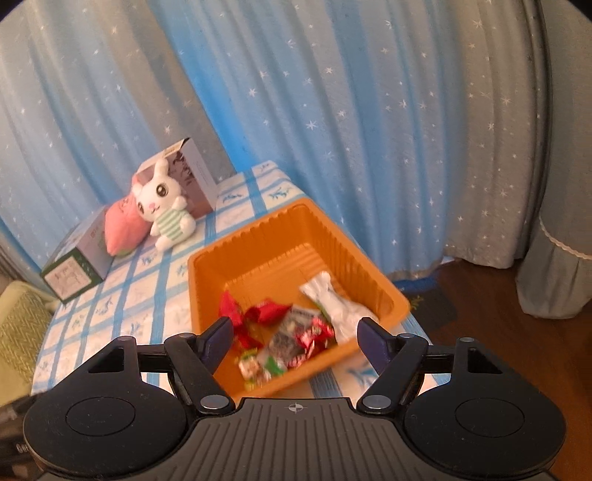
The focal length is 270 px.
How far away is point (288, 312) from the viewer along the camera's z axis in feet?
1.136

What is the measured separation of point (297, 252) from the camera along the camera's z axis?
455 millimetres

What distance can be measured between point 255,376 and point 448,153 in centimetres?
94.2

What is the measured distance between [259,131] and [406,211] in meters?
0.609

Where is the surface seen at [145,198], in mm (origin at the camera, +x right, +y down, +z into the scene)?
(-338, -131, 557)

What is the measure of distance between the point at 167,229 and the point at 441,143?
88.0cm

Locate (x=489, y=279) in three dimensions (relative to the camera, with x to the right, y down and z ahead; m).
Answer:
(0.933, 0.109, 1.093)

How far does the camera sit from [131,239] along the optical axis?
0.660m

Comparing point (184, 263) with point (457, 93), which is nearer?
point (184, 263)

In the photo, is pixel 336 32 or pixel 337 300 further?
pixel 336 32

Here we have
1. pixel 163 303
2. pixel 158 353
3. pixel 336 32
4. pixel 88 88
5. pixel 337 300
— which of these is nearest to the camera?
pixel 158 353

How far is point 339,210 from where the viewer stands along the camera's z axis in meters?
0.943

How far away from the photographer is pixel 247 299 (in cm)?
41.3

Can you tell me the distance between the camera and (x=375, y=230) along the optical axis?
988 millimetres

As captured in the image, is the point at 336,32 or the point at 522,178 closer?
the point at 336,32

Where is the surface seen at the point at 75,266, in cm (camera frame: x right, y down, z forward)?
(-59.6, 2.7, 58.1)

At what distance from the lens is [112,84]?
63.4 centimetres

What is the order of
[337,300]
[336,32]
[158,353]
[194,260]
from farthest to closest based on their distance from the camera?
[336,32] → [194,260] → [337,300] → [158,353]

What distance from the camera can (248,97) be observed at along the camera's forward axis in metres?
0.718

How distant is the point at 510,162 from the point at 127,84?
1320 millimetres

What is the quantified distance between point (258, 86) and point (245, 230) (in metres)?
0.510

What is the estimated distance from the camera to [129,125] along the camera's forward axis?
2.438 feet

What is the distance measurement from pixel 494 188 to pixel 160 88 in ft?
4.022
